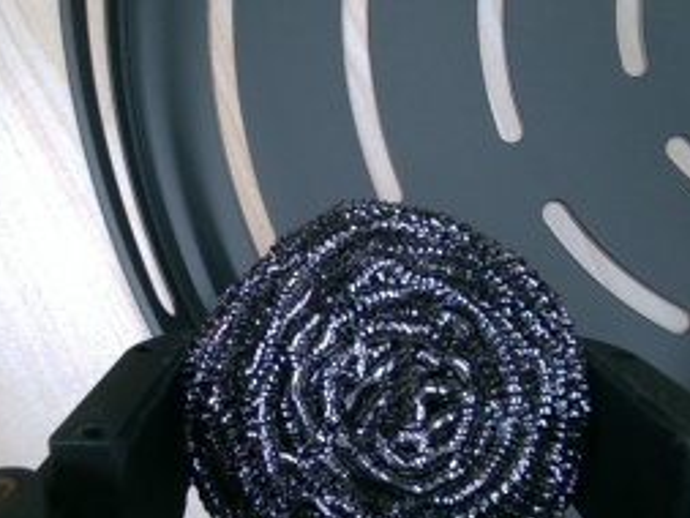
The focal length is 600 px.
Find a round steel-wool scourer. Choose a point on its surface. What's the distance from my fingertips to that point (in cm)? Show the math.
Where the fingertips would meet: pixel (362, 361), depth ≈ 11.2 cm
Round steel-wool scourer: pixel (391, 402), depth ≈ 6.8 cm
Ahead = object depth - fingertip depth = 6.8 - 11.2 = -4.4 cm
Right of the fingertips ≈ 0.0 cm
Down from the fingertips ≈ 0.2 cm
Total distance = √(ahead² + right² + down²) = √((-4.4)² + 0.0² + 0.2²) = 4.4 cm
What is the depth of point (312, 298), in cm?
7.0
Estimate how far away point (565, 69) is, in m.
0.17
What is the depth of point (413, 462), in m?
0.07
